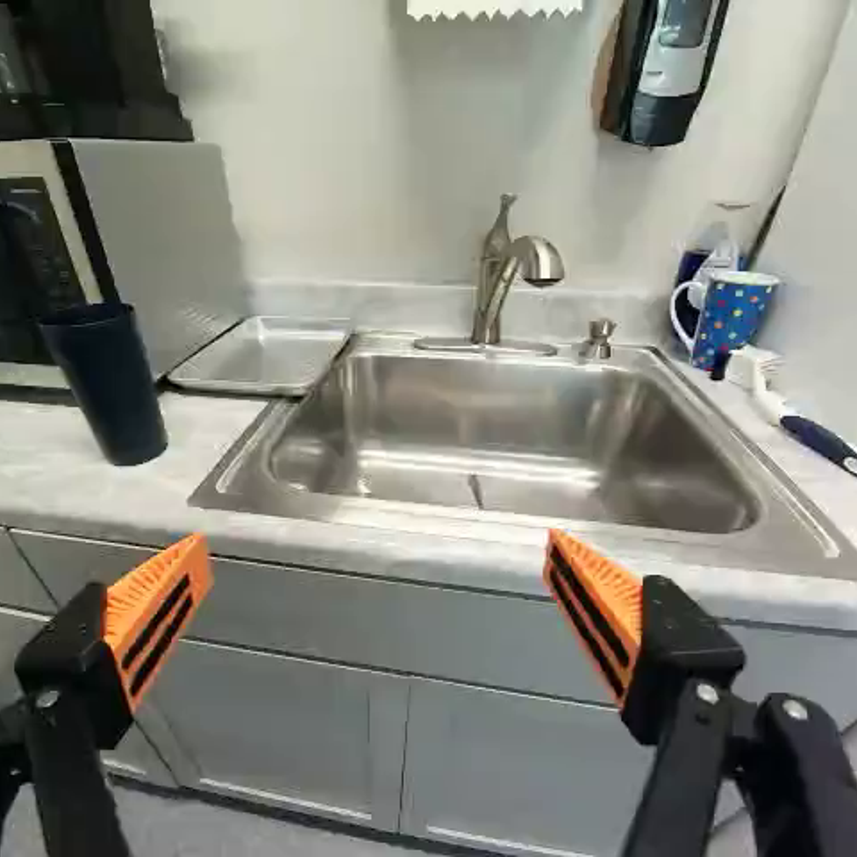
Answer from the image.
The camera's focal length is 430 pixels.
shallower of the patterned mug at x=732, y=320 and the dark blue cup at x=106, y=384:
dark blue cup
the dark blue cup at x=106, y=384–the shallow metal tray at x=265, y=354 distance (cm):
36.2
nearest to cam (the brush at x=823, y=438|the steel sink at x=500, y=438):
brush
the microwave at x=38, y=240 z distance from camera (cm):
47.7
object length the dark blue cup at x=106, y=384 (cm):
18.1
3D distance between the steel sink at x=500, y=438 and the microwave at x=38, y=240 (cm):
73.8
